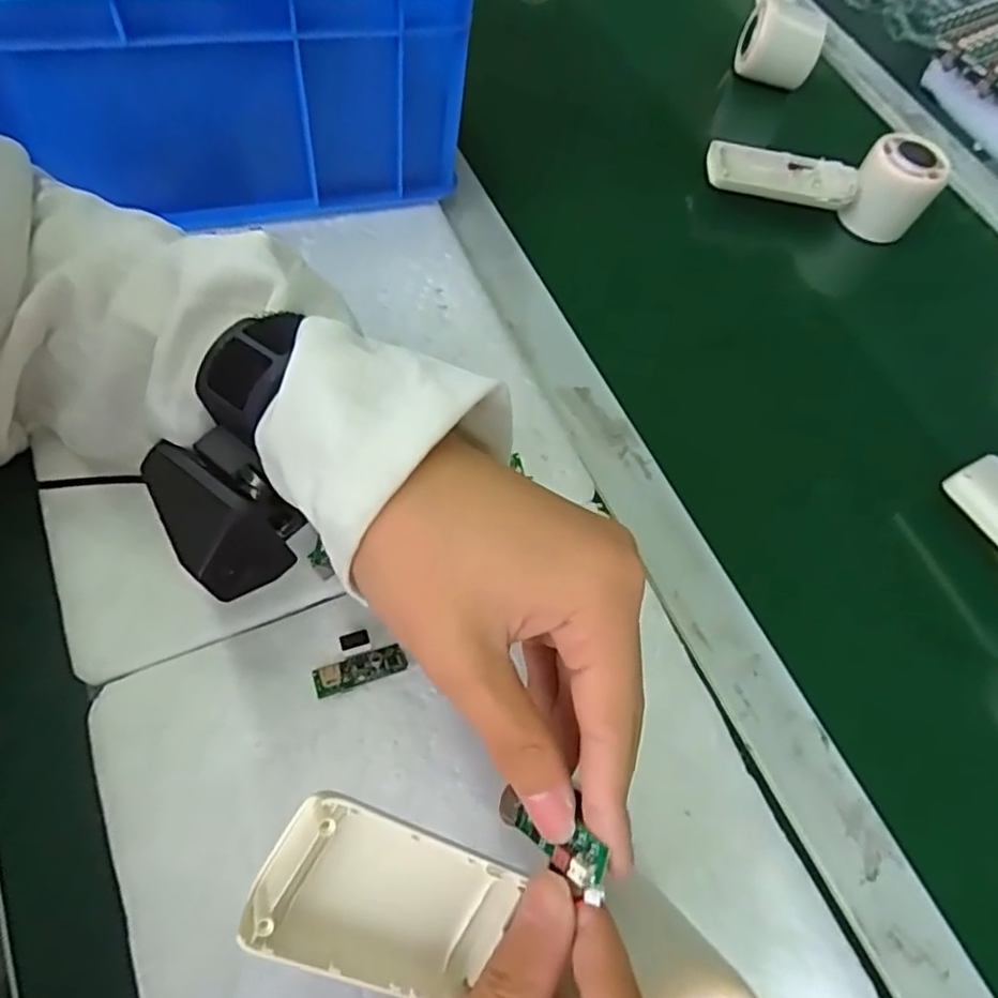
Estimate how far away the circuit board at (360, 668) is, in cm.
28.0
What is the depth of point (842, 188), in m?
0.47
